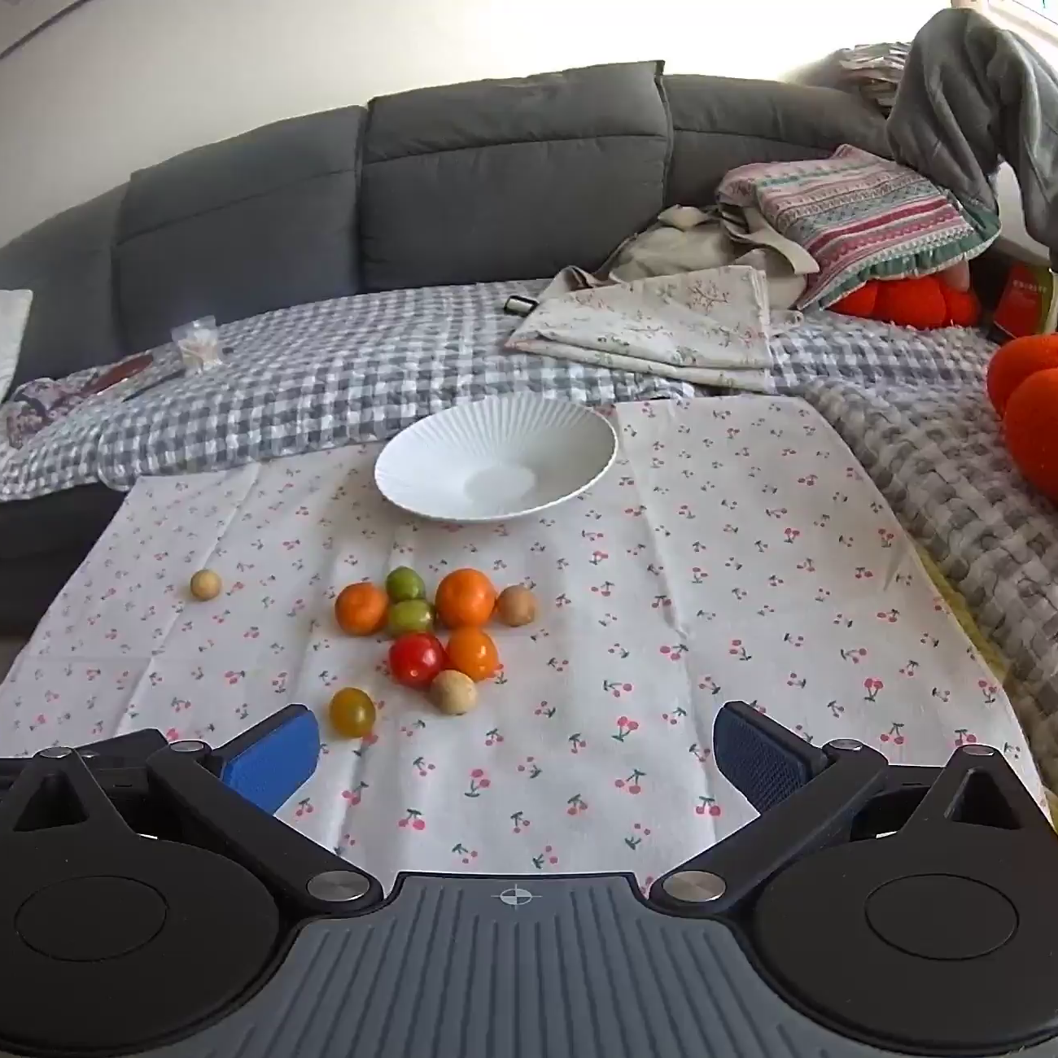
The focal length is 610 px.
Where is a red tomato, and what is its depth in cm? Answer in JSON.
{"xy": [415, 655], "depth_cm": 37.2}
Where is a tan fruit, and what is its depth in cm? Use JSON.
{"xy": [451, 688], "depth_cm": 35.7}
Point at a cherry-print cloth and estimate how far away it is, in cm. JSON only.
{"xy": [736, 560], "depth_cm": 43.8}
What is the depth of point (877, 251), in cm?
60.9
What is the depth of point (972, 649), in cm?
30.8
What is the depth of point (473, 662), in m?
0.37
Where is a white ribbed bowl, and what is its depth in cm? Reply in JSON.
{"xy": [496, 456], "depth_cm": 58.6}
